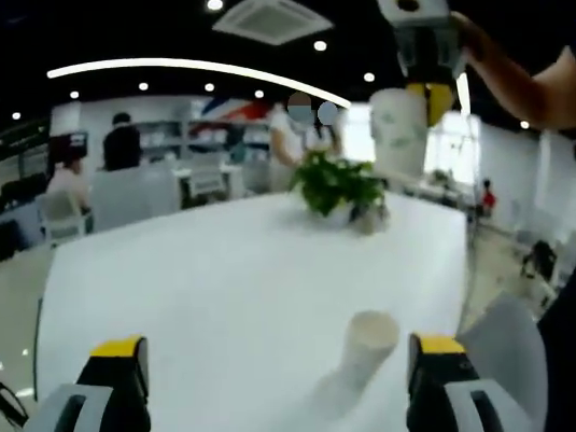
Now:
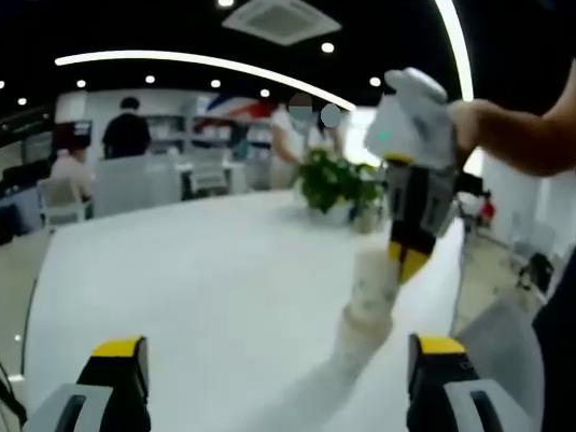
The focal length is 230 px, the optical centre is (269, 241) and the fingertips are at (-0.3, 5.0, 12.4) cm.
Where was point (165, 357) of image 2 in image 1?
[168, 365]
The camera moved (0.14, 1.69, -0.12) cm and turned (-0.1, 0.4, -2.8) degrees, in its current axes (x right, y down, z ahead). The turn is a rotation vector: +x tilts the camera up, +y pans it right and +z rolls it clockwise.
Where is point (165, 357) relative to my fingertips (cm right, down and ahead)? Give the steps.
Same point in image 1: (168, 365)
Lens distortion: too large to triangulate
Depth by eye ≈ 29.3 cm
Right of the camera ≈ -16.0 cm
Down from the camera ≈ 17.7 cm
Offset = (right, down, depth) − fingertips = (-16.0, 17.7, 29.3) − (-0.3, 5.0, 12.4) = (-15.7, 12.7, 16.9) cm
Between the fingers? no
